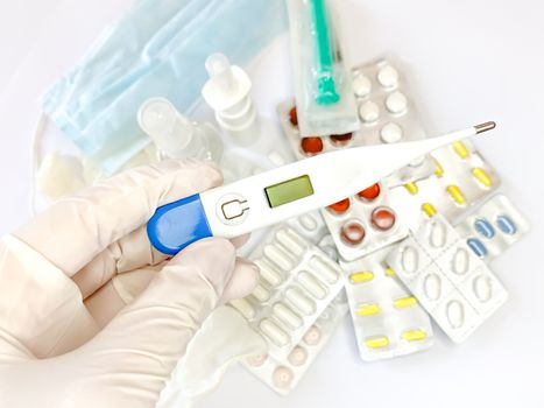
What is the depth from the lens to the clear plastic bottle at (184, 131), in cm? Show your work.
Edge pixels: (137, 111), (219, 161)
Real size parallel to the image plane ≈ 4.0 cm
Apparent size = √((219 − 137)² + (161 − 111)²) = 96 px
Focal length ≈ 440 px
Depth = focal length × real size ÷ apparent size = 440 × 4.0 ÷ 96 = 18.3 cm
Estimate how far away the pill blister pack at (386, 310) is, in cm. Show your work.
Edge pixels: (370, 254), (401, 356)
Real size parallel to the image plane ≈ 4.7 cm
Apparent size = √((401 − 370)² + (356 − 254)²) = 107 px
Depth = focal length × real size ÷ apparent size = 440 × 4.7 ÷ 107 = 19.3 cm
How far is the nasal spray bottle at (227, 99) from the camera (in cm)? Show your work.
Edge pixels: (208, 57), (255, 140)
Real size parallel to the image plane ≈ 4.1 cm
Apparent size = √((255 − 208)² + (140 − 57)²) = 95 px
Depth = focal length × real size ÷ apparent size = 440 × 4.1 ÷ 95 = 19.0 cm
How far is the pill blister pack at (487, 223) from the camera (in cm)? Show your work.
Edge pixels: (468, 245), (517, 209)
Real size parallel to the image plane ≈ 2.7 cm
Apparent size = √((517 − 468)² + (245 − 209)²) = 61 px
Depth = focal length × real size ÷ apparent size = 440 × 2.7 ÷ 61 = 19.5 cm
